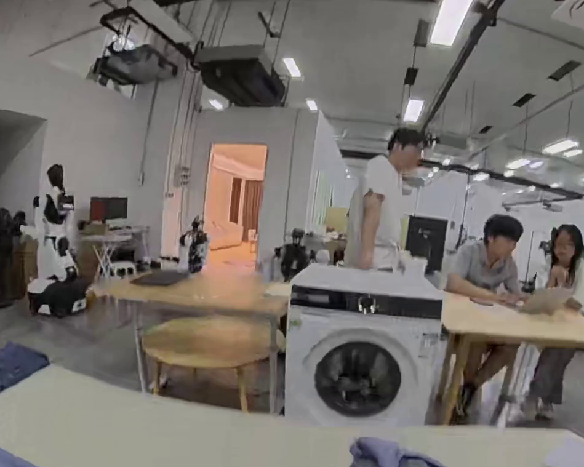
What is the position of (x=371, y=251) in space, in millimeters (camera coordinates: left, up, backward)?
(-418, -94, -1826)

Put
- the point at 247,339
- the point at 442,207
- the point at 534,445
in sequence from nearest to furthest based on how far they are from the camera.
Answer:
the point at 534,445 → the point at 247,339 → the point at 442,207

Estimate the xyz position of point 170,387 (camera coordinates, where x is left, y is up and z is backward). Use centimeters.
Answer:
(79.6, -88.5, -196.6)

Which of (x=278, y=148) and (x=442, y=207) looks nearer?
(x=278, y=148)

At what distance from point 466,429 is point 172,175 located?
20.085 ft

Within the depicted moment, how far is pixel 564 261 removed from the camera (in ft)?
5.41

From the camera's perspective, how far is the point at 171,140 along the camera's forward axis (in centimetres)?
590.8

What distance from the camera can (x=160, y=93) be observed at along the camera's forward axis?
589.9 cm

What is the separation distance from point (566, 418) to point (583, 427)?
145 millimetres

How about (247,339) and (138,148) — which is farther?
(138,148)

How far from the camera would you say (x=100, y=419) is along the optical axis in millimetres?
744

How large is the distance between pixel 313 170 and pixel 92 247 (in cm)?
388.7

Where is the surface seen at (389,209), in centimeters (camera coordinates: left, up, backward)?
(-53.2, 14.2, -189.1)

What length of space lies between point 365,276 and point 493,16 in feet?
11.39

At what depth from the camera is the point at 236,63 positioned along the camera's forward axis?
16.151 feet

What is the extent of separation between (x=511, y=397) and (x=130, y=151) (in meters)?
6.48

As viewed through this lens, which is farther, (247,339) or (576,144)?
(576,144)

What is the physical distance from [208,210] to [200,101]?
6.867ft

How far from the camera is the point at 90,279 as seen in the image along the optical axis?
4.13m

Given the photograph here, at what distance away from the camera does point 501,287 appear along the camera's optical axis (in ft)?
6.07

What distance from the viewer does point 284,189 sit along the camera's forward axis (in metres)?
6.30

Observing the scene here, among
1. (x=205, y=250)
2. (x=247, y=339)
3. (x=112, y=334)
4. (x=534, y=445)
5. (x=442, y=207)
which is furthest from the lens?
(x=442, y=207)

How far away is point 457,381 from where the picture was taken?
121.2cm
